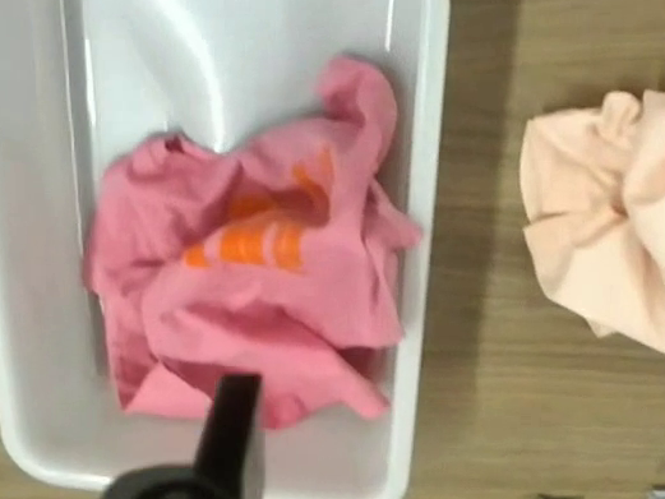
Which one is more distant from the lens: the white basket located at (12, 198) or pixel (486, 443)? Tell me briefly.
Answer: Pixel (486, 443), by depth.
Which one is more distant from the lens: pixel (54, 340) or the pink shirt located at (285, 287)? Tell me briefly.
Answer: Pixel (54, 340), by depth.
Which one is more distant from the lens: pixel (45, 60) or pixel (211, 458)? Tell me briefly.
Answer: Pixel (45, 60), by depth.
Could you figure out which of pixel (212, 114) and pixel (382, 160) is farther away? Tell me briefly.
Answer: Pixel (212, 114) sits farther back.
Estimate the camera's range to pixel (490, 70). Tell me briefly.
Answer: Maybe 578 millimeters.
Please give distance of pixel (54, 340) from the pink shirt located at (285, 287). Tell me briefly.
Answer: Around 201 millimeters.
